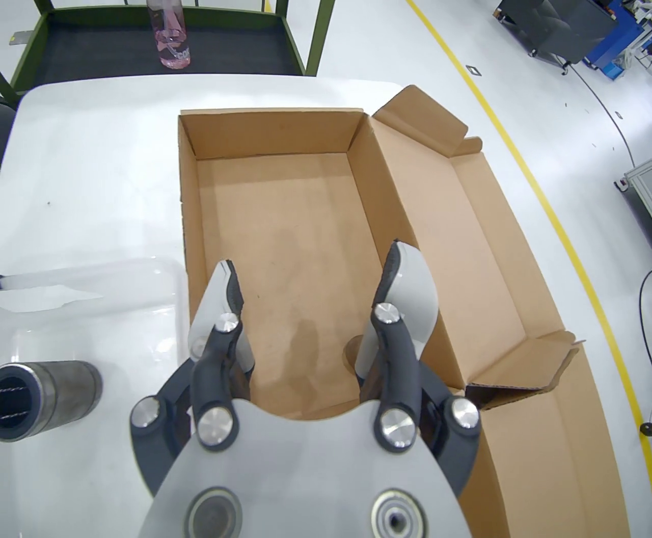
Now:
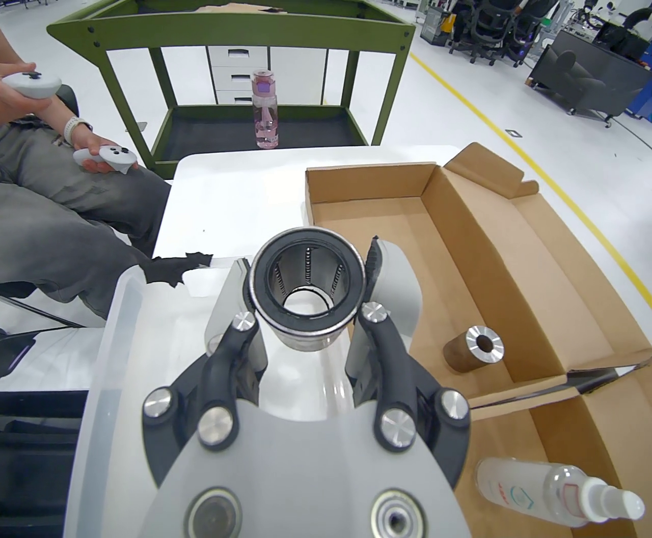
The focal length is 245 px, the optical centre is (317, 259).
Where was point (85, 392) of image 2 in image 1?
out of view
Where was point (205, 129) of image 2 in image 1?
[89, 40]
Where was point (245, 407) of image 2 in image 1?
on the gripper
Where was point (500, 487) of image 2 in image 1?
hidden
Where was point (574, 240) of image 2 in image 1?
[506, 210]
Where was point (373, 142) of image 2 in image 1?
[307, 71]
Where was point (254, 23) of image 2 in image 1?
out of view
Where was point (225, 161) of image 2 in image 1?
[86, 93]
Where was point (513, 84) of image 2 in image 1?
[481, 14]
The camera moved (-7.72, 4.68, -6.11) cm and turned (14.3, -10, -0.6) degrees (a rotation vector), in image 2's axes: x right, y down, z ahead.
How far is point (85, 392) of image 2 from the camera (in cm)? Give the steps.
In image 1: out of view, so can't triangulate
Estimated depth ≈ 43.6 cm
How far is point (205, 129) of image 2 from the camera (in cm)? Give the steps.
In image 1: (89, 40)
Lens distortion: too large to triangulate
Estimated depth ≈ 85.3 cm
